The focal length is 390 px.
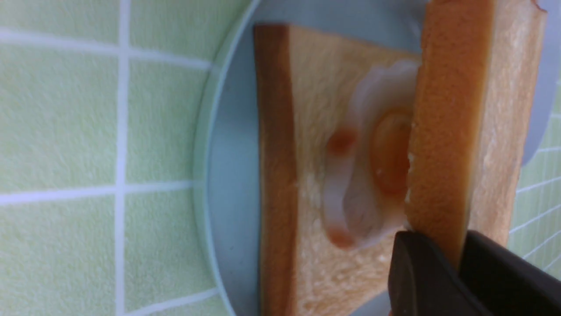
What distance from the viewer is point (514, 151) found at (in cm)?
16.0

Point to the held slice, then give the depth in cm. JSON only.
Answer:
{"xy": [451, 131], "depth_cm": 9.6}

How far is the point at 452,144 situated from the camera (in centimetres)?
9.6

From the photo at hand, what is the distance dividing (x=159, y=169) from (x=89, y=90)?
0.098 feet

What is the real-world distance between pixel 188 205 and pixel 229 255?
0.078 feet

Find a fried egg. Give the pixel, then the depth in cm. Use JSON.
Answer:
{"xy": [372, 175], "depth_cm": 16.7}

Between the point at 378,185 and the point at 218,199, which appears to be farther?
the point at 378,185

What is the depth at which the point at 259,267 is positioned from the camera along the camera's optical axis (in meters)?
0.15

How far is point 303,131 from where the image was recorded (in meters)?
0.14

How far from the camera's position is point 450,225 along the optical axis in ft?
0.33

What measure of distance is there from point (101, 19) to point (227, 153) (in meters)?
0.05

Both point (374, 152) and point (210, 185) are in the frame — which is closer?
point (210, 185)

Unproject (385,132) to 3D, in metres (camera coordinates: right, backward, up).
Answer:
(0.044, -0.171, 0.013)

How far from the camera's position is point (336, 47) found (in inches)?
5.77

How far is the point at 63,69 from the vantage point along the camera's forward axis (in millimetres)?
101

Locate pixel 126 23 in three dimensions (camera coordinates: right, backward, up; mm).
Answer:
(-44, -112, 39)

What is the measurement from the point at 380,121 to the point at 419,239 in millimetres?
72

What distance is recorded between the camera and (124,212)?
11.5cm

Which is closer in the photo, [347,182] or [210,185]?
[210,185]
